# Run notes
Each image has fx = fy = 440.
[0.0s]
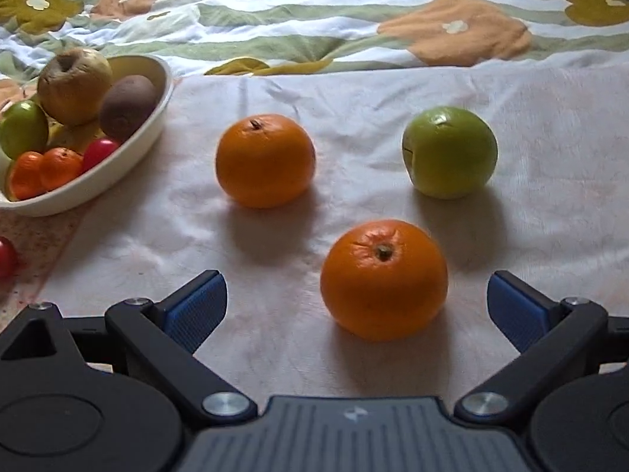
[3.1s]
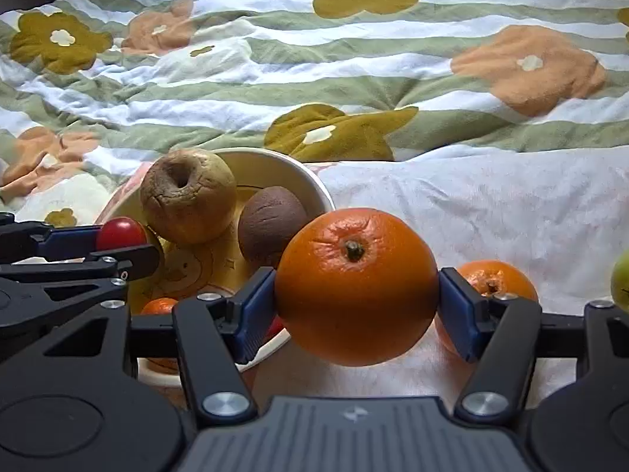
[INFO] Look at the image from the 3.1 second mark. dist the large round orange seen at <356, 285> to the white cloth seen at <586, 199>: 256 millimetres
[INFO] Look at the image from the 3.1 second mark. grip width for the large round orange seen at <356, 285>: 49 millimetres
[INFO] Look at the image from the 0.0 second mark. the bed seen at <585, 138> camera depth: 285 millimetres
